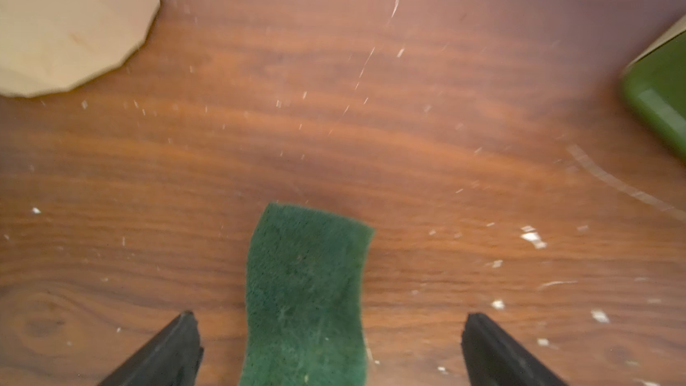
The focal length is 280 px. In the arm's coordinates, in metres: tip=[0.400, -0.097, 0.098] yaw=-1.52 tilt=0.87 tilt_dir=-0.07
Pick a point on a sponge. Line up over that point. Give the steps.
Sponge: pixel (306, 294)
Spot straight below the gripper: (313, 305)
Error right in the picture ≈ -0.004 m
Error up in the picture ≈ 0.005 m
Picture right, in the arm's axes = (cos(yaw), sin(yaw)) = (cos(-1.52), sin(-1.52)) = (0.051, -0.999)
Picture up, in the arm's axes = (-sin(yaw), cos(yaw)) = (0.999, 0.051)
Move = error right × picture right + error up × picture up = -0.004 × (0.051, -0.999) + 0.005 × (0.999, 0.051) = (0.005, 0.004) m
Target = tip + move = (0.400, -0.097) + (0.005, 0.004) = (0.405, -0.093) m
Distance to move = √(0.005² + 0.004²) = 0.006 m
Lined up to begin with (within 0.02 m)? 0.006 < 0.02, so yes
